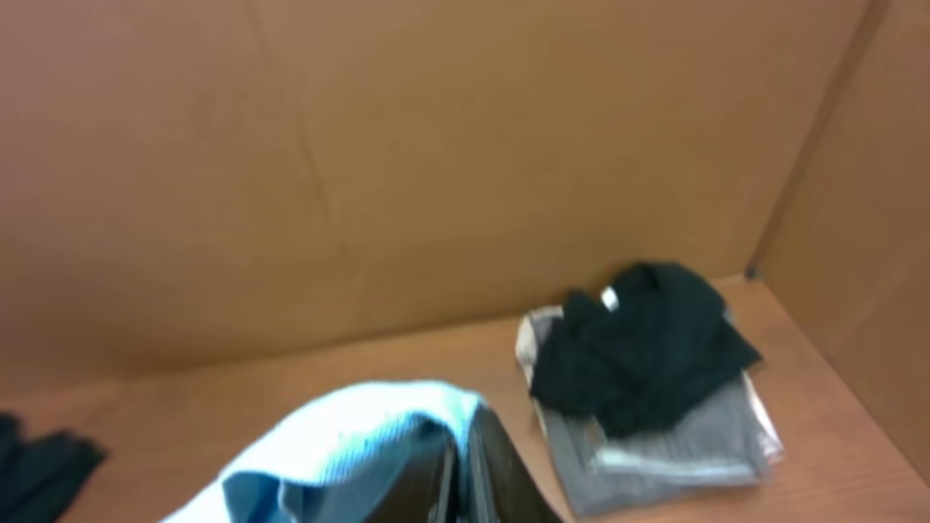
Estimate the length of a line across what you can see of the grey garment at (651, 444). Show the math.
Real size ≈ 24.1 cm
Edges: (554, 461), (761, 427)
Size in pixels = sqrt((761 - 554)^2 + (461 - 427)^2) = 210 px
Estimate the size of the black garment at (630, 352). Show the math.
Real size ≈ 25.8 cm
Edges: (556, 409), (712, 290)
Size in pixels = sqrt((712 - 556)^2 + (409 - 290)^2) = 196 px
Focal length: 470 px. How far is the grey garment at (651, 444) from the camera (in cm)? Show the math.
Depth = focal length * real size / size in pixels = 470 * 24.1 / 210 = 53.9 cm
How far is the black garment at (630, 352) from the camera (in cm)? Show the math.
Depth = focal length * real size / size in pixels = 470 * 25.8 / 196 = 61.9 cm
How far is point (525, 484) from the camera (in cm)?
6.2
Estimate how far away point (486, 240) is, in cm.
67.6
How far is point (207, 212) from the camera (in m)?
0.565
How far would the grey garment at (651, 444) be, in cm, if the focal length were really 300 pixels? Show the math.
Depth = focal length * real size / size in pixels = 300 * 24.1 / 210 = 34.4 cm
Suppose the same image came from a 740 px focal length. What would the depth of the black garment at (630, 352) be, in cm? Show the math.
Depth = focal length * real size / size in pixels = 740 * 25.8 / 196 = 97.4 cm
